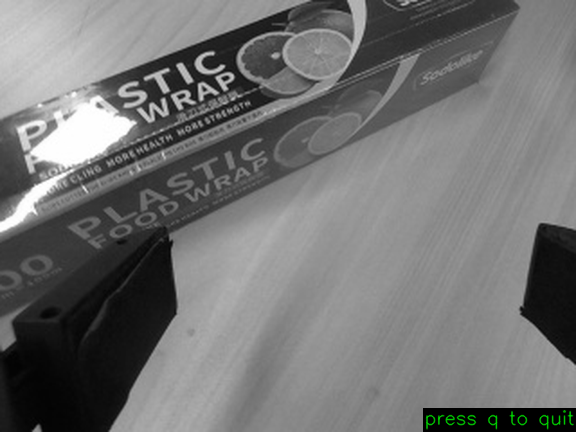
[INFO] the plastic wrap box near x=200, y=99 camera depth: 160 millimeters
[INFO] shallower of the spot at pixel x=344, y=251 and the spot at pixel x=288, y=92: the spot at pixel x=288, y=92
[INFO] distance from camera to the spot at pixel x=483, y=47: 202 millimeters
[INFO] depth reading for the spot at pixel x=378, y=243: 193 millimeters
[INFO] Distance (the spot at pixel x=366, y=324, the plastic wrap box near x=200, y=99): 122 millimeters
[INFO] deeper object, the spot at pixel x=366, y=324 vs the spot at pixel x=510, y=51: the spot at pixel x=510, y=51
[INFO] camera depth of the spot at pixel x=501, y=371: 170 millimeters
